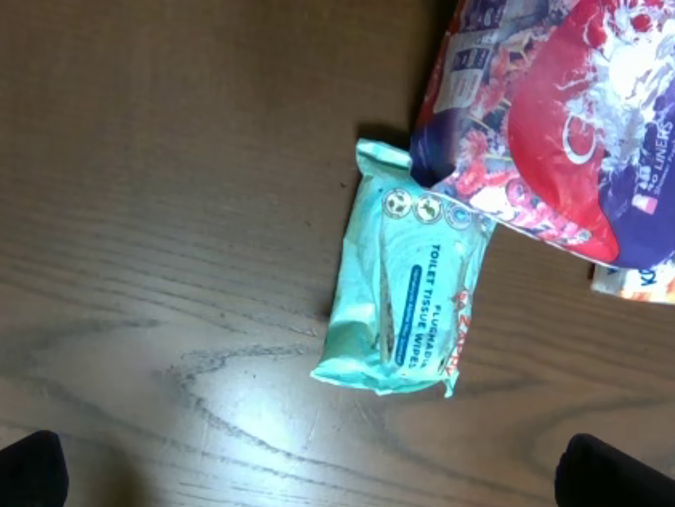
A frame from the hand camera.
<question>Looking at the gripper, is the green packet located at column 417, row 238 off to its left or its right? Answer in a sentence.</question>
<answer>With the gripper as reference, the green packet located at column 417, row 238 sits to the right.</answer>
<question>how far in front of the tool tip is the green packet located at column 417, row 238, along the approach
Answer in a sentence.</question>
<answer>Moving straight along its axis, the tool tip reaches the level of the green packet located at column 417, row 238 after 15.9 centimetres.</answer>
